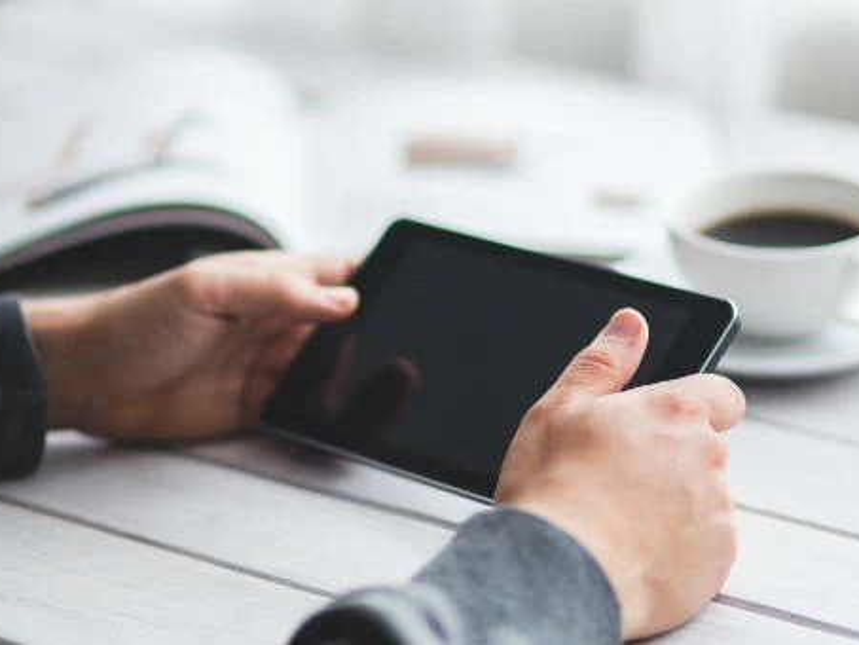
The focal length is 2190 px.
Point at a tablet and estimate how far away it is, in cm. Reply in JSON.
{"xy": [469, 353], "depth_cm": 90.2}
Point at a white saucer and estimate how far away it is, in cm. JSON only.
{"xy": [850, 336], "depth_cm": 97.5}
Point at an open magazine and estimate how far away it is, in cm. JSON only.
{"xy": [272, 171], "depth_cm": 106.0}
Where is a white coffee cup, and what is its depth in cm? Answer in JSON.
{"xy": [789, 270], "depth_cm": 93.3}
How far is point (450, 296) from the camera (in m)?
0.92
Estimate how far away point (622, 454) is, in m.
0.82
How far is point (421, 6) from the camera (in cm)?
143.0
